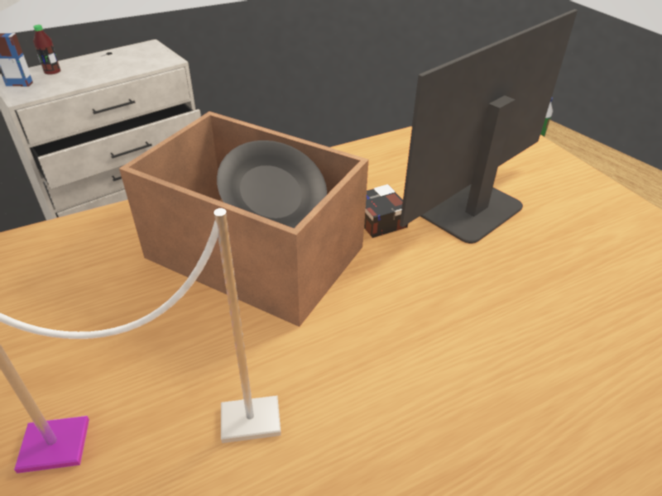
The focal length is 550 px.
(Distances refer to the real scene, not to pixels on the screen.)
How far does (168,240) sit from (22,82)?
1440 millimetres

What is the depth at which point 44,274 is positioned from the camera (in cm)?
109.7

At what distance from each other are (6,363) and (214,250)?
1.294 feet

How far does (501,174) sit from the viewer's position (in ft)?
4.593

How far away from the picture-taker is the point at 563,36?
3.839ft

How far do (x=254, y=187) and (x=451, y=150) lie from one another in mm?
393

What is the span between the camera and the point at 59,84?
2.079 meters

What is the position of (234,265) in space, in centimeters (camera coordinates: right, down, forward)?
(-17.5, 3.2, 99.2)

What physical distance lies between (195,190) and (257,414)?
0.553 metres

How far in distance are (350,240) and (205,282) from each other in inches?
11.74

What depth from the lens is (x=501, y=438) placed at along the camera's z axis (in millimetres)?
840

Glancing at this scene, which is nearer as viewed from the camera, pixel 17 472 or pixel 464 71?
pixel 17 472

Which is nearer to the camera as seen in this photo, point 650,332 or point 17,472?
point 17,472

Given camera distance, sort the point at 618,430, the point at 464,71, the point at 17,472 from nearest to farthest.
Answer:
the point at 17,472, the point at 618,430, the point at 464,71

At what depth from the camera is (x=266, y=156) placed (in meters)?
1.051

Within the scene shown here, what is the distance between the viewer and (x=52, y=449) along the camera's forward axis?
799 millimetres

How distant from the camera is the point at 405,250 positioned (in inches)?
46.12

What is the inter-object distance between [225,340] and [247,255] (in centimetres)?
15.9

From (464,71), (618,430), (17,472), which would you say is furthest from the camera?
(464,71)

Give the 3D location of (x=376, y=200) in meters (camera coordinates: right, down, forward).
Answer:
(0.102, -0.105, 1.208)

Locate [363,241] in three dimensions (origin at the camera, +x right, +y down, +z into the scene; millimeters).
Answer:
(71, -14, 1190)

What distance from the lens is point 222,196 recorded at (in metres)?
0.962

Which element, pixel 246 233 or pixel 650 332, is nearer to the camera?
pixel 246 233
